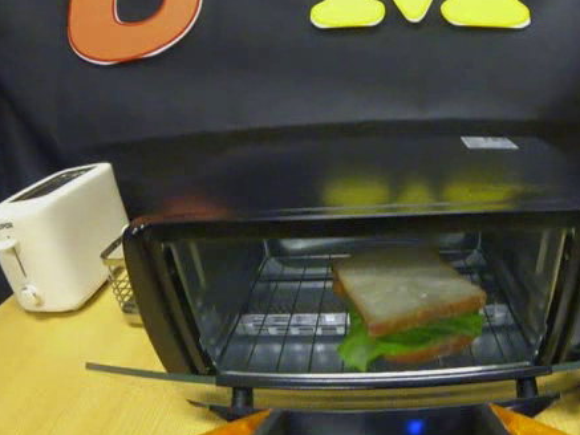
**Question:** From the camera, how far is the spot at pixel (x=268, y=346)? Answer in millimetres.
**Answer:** 317

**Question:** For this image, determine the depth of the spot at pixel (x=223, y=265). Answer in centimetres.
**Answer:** 33

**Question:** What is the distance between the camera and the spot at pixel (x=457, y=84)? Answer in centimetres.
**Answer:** 53

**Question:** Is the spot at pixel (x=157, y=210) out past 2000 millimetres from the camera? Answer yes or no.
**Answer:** No

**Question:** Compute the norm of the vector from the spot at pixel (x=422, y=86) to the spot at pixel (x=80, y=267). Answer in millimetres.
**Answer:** 528

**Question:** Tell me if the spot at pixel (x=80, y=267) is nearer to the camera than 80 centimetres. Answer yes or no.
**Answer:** Yes

